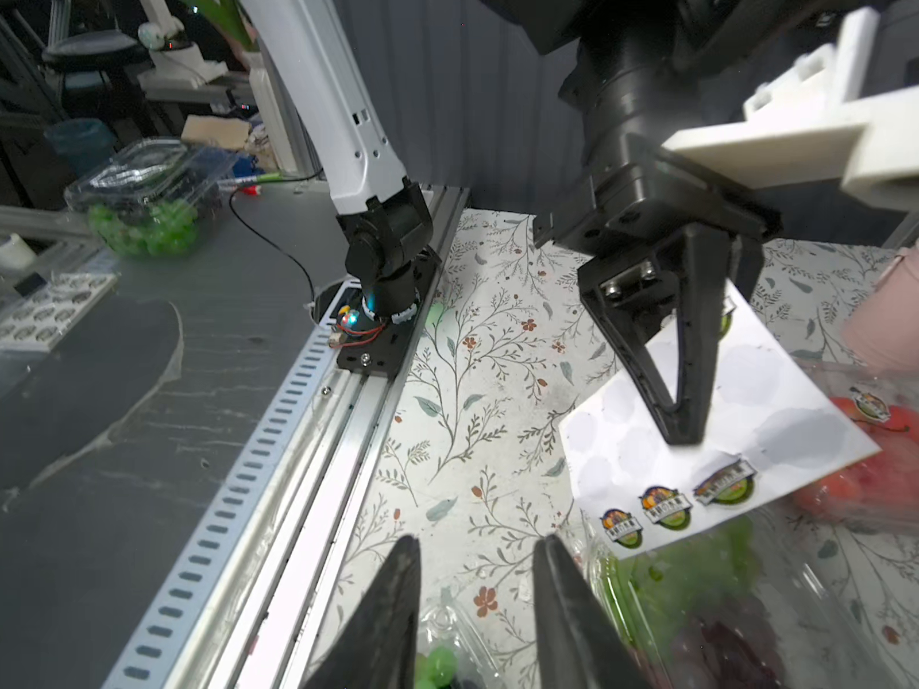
Input: Find the left/right offset of the sticker @ (665, 506) relative to the tips of the gripper. Measure in inches. No need to be exact.
Output: 3 inches to the right
Input: In the direction the fingers point, how far is the sticker @ (665, 506) ahead of the jaws, in inches? No need to be exact.
Output: ~2 inches
